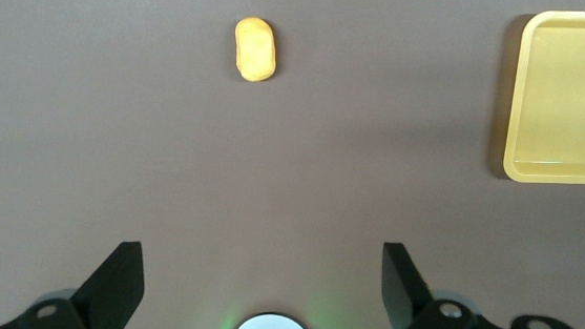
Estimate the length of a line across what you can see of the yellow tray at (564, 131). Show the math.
Actual size: about 26.0 cm
Opposite edges: (562, 12), (562, 182)
Apparent size = 182 - 12 = 170 px
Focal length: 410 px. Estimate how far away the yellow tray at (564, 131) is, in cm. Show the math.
Depth = focal length * actual size / apparent size = 410 * 26.0 / 170 = 62.7 cm
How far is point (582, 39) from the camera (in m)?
0.597
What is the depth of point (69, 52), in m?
0.639
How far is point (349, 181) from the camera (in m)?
0.666
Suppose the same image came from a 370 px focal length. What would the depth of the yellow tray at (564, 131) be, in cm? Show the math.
Depth = focal length * actual size / apparent size = 370 * 26.0 / 170 = 56.6 cm
